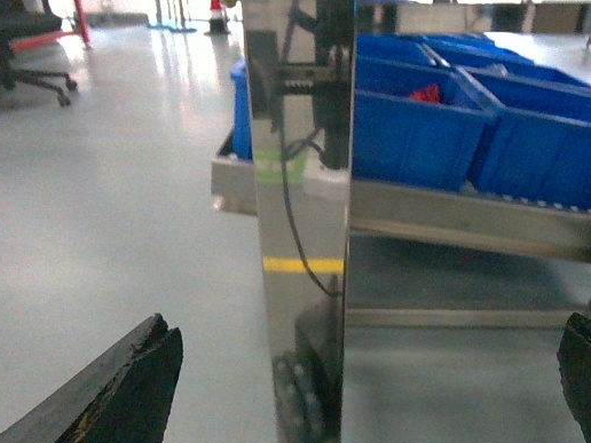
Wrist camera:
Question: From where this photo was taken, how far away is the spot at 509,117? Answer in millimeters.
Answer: 804 mm.

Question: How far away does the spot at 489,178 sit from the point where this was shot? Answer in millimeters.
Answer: 880 mm.

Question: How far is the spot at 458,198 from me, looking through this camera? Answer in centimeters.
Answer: 84.2 cm.

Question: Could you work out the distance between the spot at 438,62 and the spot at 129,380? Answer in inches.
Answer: 52.1 in.

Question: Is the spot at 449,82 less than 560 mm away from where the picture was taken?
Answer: No.

